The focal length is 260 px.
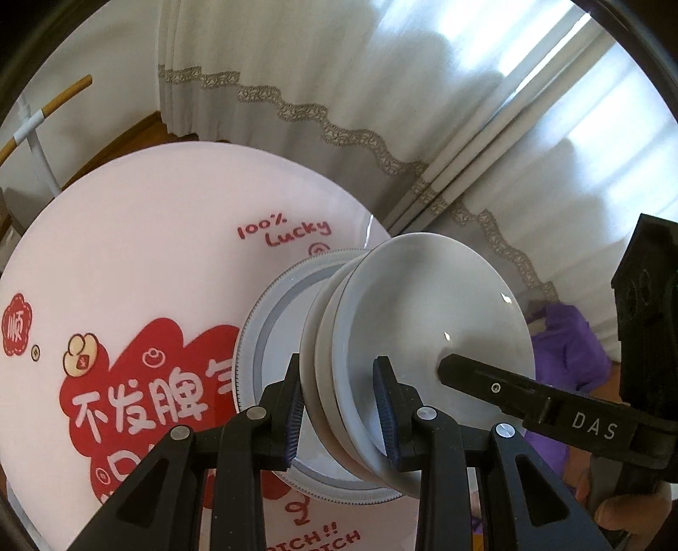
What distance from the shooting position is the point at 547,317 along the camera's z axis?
3.161 ft

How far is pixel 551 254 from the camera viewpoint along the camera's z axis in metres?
0.830

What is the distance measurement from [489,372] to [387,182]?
946 millimetres

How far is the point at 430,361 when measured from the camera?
0.159 metres

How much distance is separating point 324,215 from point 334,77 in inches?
28.77

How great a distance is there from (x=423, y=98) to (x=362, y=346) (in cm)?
87.1

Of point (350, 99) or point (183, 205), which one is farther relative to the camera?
point (350, 99)

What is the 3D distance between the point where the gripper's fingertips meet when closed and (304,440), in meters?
0.093

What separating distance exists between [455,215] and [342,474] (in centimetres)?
98.1

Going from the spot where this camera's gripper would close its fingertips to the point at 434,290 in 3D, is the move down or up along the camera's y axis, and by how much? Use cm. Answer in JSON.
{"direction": "up", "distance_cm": 4.2}

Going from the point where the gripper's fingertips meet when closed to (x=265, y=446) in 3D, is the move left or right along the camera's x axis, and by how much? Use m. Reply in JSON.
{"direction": "left", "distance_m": 0.021}

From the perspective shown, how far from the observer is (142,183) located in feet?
0.867

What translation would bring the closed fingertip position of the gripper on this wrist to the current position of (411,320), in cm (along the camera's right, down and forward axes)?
(4.4, -2.3, 2.8)

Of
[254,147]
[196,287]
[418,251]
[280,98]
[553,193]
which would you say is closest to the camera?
[418,251]

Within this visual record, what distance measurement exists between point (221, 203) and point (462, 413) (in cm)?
34.7

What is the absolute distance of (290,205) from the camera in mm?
341

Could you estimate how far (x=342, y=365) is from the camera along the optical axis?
98 mm

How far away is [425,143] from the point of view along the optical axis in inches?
29.57

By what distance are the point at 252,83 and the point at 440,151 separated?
79.7cm

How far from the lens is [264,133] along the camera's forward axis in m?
0.957

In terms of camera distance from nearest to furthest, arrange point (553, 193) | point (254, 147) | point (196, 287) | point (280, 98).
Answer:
point (196, 287) → point (553, 193) → point (280, 98) → point (254, 147)

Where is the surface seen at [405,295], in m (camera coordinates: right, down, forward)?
(0.039, -0.003, 0.156)

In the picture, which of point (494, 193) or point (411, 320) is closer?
point (411, 320)

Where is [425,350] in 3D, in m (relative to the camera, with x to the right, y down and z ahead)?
(0.054, 0.031, 0.160)

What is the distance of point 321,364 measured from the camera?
101 mm

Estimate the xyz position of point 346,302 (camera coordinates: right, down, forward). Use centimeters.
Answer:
(0.3, 0.1, 10.7)

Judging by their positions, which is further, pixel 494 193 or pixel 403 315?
pixel 494 193
